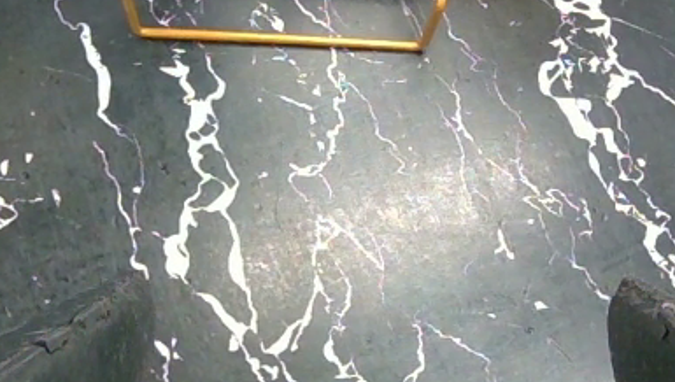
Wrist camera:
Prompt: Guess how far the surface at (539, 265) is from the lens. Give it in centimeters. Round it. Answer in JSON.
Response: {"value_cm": 38}

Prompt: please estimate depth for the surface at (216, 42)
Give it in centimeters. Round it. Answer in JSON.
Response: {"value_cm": 40}

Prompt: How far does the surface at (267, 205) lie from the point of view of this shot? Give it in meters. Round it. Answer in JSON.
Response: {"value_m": 0.38}

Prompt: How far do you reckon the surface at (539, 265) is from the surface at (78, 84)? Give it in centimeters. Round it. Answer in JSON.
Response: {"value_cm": 25}

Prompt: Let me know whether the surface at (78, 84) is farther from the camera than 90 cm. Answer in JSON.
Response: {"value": false}

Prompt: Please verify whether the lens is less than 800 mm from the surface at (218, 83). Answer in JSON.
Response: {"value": true}

